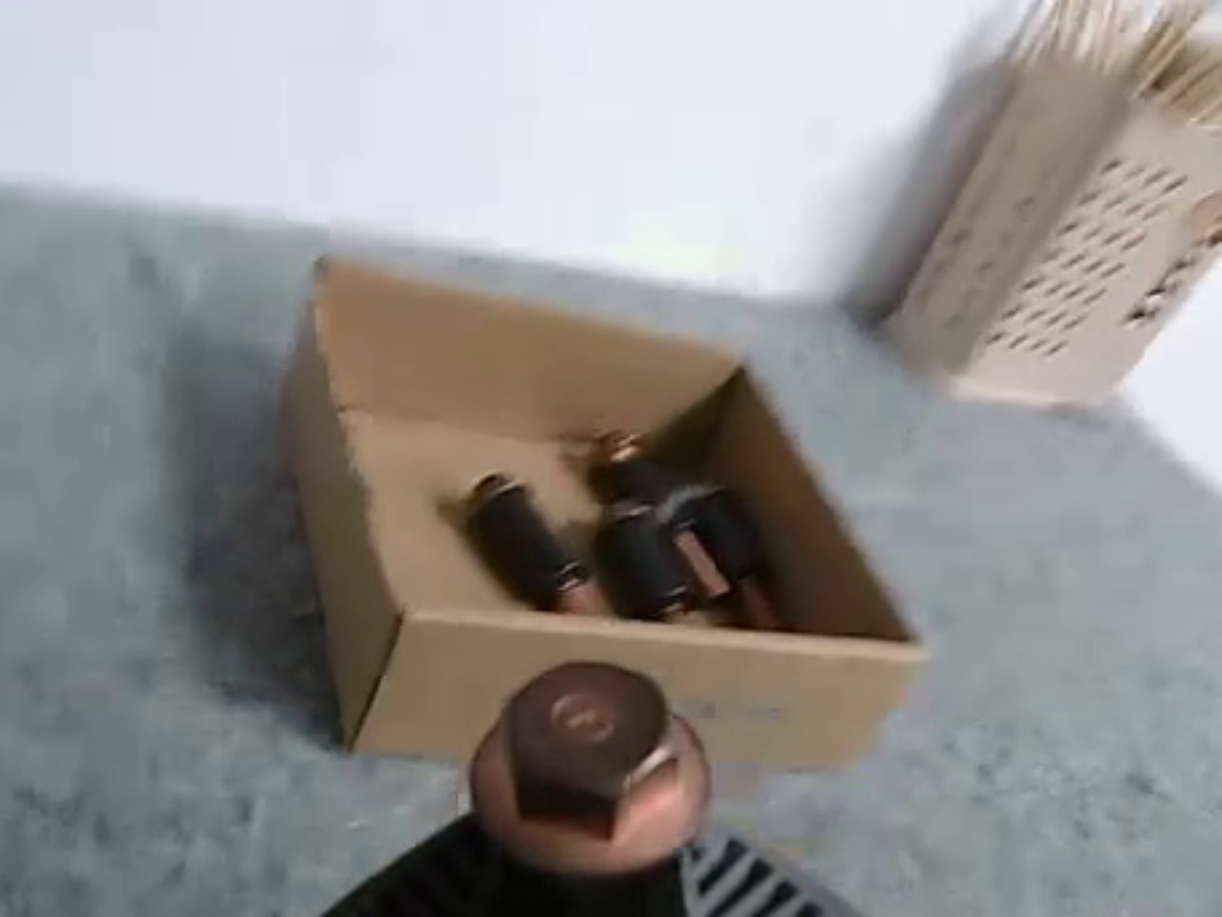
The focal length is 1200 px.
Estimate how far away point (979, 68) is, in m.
0.593
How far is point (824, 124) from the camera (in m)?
0.573
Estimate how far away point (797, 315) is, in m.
0.630
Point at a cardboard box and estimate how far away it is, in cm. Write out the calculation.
Location: (424, 390)
Edges: (303, 507), (839, 520)
Span in pixels = sqrt((839 - 303)^2 + (520 - 507)^2) = 536 px
True span: about 16.4 cm
Distance = focal length * true span / span in pixels = 1200 * 16.4 / 536 = 36.7 cm
